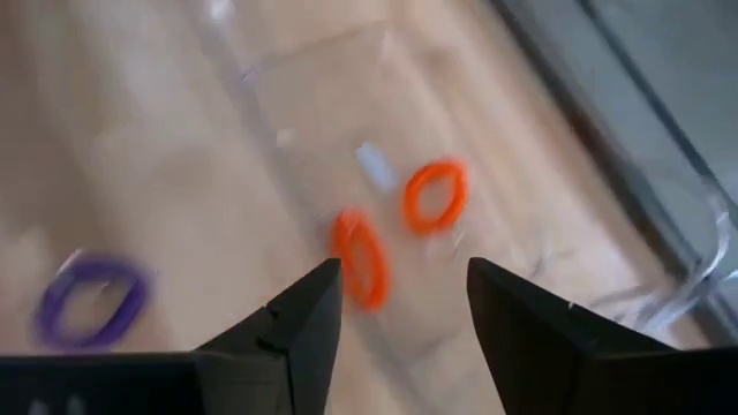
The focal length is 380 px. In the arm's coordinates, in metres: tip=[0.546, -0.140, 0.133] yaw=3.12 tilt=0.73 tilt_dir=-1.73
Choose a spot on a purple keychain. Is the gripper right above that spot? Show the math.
Purple keychain: at (93, 301)
Going straight down, the gripper lands at: (364, 313)
Gap right in the picture: about -0.154 m
Gap up in the picture: about 0.003 m
Picture right, in the arm's axes = (cos(yaw), sin(yaw)) = (cos(3.12), sin(3.12)) = (-1.000, 0.022)
Picture up, in the arm's axes = (-sin(yaw), cos(yaw)) = (-0.022, -1.000)
Move = gap right * picture right + gap up * picture up = -0.154 * (-1.000, 0.022) + 0.003 * (-0.022, -1.000) = (0.154, -0.006) m
Goal = tip + move = (0.546, -0.140) + (0.154, -0.006) = (0.700, -0.146) m
Length of the move = sqrt(0.154^2 + (-0.006)^2) = 0.154 m
Lined up (within 0.02 m)? 0.154 >= 0.02, so no
